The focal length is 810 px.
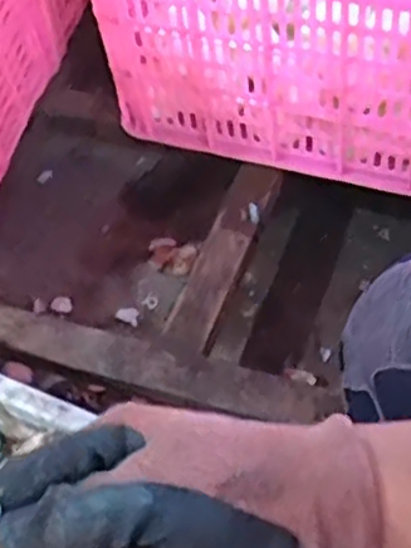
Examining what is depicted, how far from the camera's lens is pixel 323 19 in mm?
775

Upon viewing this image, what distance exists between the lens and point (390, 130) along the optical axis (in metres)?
0.87

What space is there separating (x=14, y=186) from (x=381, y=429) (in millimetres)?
1020

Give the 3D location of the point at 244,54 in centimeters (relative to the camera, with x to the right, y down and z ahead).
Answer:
(4.1, -23.2, 84.9)

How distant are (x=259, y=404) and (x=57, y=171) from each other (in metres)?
0.57

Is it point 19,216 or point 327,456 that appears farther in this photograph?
point 19,216

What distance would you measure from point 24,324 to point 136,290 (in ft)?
0.68

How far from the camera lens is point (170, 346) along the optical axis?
843 mm

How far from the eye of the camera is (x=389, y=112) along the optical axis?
0.85 metres

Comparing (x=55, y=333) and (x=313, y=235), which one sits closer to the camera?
(x=55, y=333)

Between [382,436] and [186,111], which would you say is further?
[186,111]

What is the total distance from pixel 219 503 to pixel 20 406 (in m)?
0.36

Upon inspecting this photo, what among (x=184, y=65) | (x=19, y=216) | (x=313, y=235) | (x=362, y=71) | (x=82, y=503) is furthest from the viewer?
(x=19, y=216)

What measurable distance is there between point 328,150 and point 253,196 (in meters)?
0.11

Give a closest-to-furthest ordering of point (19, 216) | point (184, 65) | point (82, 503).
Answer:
point (82, 503), point (184, 65), point (19, 216)

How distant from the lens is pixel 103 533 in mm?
311

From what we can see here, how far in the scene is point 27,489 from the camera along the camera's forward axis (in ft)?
1.08

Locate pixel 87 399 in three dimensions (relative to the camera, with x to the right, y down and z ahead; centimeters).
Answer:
(-13.4, 14.2, 93.8)

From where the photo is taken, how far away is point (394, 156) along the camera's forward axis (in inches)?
35.84

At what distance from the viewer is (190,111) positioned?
0.96 meters

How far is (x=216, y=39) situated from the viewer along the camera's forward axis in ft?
2.77

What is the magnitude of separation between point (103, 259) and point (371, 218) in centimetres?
37.8

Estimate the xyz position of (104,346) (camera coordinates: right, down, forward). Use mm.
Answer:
(-103, 74, 843)
